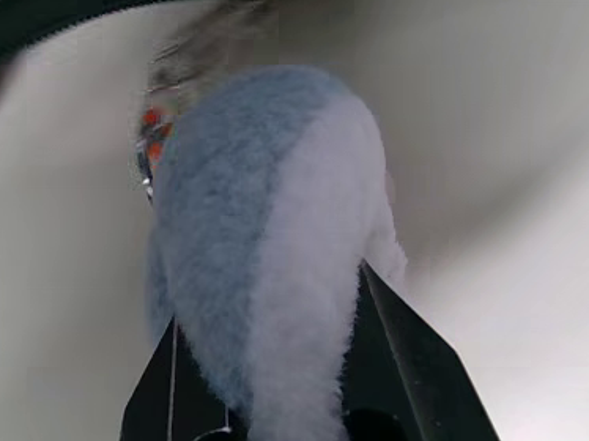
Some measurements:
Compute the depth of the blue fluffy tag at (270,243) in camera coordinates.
The blue fluffy tag at (270,243) sits about 65 millimetres away.

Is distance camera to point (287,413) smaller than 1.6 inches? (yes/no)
No

